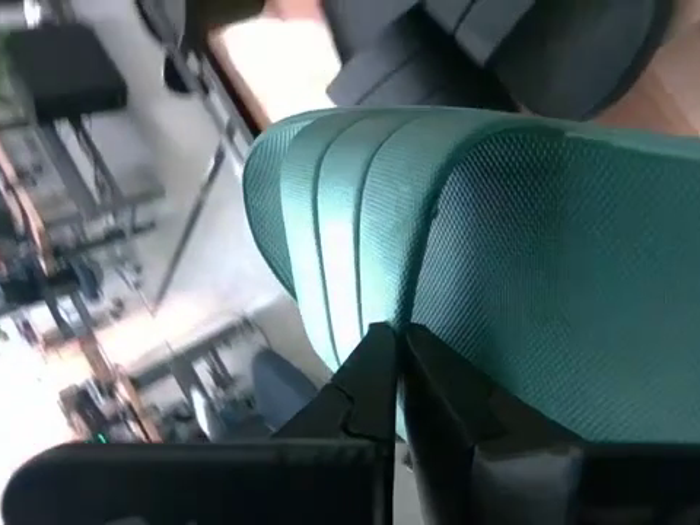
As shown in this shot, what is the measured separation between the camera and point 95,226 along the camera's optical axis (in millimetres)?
3760

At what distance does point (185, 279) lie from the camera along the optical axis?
387.5 cm

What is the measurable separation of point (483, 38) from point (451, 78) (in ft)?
0.097

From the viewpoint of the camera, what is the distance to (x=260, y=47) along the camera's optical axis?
533 mm

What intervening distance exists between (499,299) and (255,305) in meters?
2.993

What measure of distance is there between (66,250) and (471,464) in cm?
406.5

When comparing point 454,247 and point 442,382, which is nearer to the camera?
point 442,382

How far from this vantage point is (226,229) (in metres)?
2.938

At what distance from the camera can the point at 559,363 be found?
4.34 inches

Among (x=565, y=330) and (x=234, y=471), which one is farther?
(x=565, y=330)

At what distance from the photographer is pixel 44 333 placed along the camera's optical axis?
11.312 feet

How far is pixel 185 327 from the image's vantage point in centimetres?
390.7

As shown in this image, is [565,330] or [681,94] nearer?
[565,330]

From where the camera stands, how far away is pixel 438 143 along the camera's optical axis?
0.340 ft

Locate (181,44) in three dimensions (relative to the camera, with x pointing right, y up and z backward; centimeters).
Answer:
(-16.2, 21.0, -45.8)

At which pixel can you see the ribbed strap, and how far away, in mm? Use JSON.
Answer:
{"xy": [333, 206], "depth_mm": 126}

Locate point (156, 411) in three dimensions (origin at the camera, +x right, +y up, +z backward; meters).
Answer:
(-1.388, -1.076, -3.414)

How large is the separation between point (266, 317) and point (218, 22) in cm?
261.0
